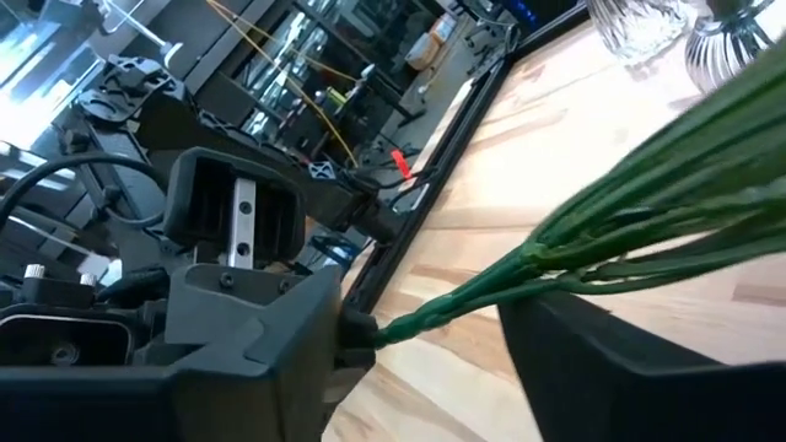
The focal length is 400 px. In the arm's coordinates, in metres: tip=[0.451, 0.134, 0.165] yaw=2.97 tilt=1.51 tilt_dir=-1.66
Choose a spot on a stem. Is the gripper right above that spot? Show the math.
Stem: at (493, 289)
Spot straight below the gripper: (444, 296)
Error right in the picture ≈ 0.015 m
Error up in the picture ≈ -0.011 m
Picture right, in the arm's axes = (cos(yaw), sin(yaw)) = (cos(2.97), sin(2.97)) = (-0.985, 0.171)
Picture up, in the arm's axes = (-sin(yaw), cos(yaw)) = (-0.171, -0.985)
Move = error right × picture right + error up × picture up = 0.015 × (-0.985, 0.171) + (-0.011) × (-0.171, -0.985) = (-0.013, 0.013) m
Goal = tip + move = (0.451, 0.134) + (-0.013, 0.013) = (0.438, 0.147) m
Length of the move = √((-0.013)² + 0.013²) = 0.018 m
Lined up (within 0.02 m)? 0.018 < 0.02, so yes
